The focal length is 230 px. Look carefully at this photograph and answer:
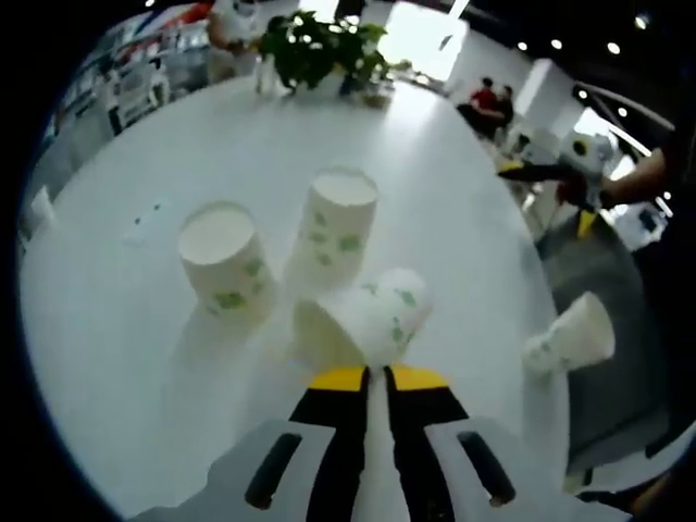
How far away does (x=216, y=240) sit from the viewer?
0.351 ft

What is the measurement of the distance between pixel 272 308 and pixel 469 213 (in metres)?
0.322

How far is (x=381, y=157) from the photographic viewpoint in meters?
0.388

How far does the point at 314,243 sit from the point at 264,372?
10.8 centimetres

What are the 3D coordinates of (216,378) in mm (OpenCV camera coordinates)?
(-119, 85, 131)

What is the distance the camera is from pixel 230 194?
0.793 ft

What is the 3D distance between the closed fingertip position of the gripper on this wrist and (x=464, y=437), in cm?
7.7

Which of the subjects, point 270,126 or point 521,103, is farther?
point 521,103

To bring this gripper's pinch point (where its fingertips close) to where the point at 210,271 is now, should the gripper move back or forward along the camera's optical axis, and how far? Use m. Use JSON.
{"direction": "back", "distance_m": 0.022}

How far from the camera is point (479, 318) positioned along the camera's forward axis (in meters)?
0.232

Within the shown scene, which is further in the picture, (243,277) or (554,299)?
(554,299)

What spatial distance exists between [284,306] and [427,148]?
1.571 ft

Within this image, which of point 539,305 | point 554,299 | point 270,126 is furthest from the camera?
point 270,126

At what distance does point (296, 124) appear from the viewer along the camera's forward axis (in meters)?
0.405

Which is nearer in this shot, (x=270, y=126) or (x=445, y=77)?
(x=270, y=126)

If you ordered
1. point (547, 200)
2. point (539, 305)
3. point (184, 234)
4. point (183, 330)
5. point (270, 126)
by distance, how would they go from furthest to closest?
point (547, 200), point (270, 126), point (539, 305), point (183, 330), point (184, 234)

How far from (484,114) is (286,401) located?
3062 mm

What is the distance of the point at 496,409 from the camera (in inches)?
6.78

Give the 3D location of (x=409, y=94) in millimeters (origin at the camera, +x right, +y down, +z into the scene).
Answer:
(198, -961, 1012)

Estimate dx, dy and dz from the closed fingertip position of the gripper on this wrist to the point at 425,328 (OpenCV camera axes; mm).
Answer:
(51, 7, 83)

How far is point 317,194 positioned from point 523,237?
390 millimetres

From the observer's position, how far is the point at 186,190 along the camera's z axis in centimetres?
22.5

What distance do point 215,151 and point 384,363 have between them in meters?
0.408

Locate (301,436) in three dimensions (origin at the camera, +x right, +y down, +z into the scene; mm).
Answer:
(-23, 53, 56)

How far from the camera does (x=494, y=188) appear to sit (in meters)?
0.463

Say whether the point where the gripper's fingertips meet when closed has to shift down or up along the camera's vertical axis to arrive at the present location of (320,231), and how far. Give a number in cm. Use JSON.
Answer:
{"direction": "up", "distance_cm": 7.7}

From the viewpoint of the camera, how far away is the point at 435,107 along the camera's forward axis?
3.092ft
